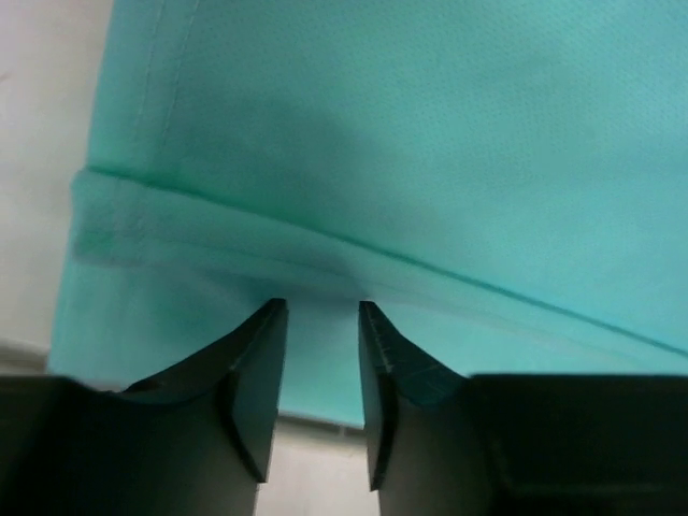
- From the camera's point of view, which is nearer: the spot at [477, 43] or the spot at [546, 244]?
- the spot at [477, 43]
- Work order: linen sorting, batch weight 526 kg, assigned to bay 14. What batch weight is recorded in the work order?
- The recorded batch weight is 526 kg.
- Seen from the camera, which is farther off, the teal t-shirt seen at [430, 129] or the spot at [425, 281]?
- the spot at [425, 281]
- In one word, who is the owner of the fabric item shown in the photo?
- Unknown; the photo cannot show who owns the fabric item.
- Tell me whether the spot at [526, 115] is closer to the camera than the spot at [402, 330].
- yes
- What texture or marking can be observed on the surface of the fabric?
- The fabric has a fine, dotted weave with faint lines of stitching near its edge.
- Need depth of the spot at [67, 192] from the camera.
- roughly 4.9 inches
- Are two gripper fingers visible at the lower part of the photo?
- Yes, two are visible.
